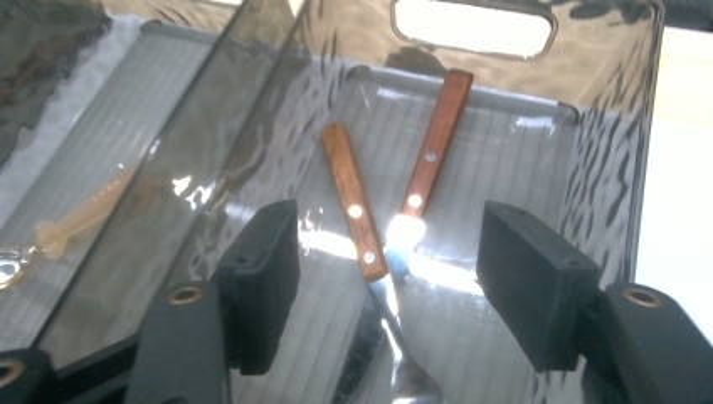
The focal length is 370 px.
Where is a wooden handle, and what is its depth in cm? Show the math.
Pixel: (335, 135)
Edges: (332, 125), (377, 279)
Span in pixels = √((377 - 332)² + (279 - 125)²) = 160 px
Actual span ≈ 9.5 cm
Distance = focal length × actual span / span in pixels = 370 × 9.5 / 160 = 22.0 cm
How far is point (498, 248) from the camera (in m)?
0.091
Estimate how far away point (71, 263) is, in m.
0.228
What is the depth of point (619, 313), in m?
0.061
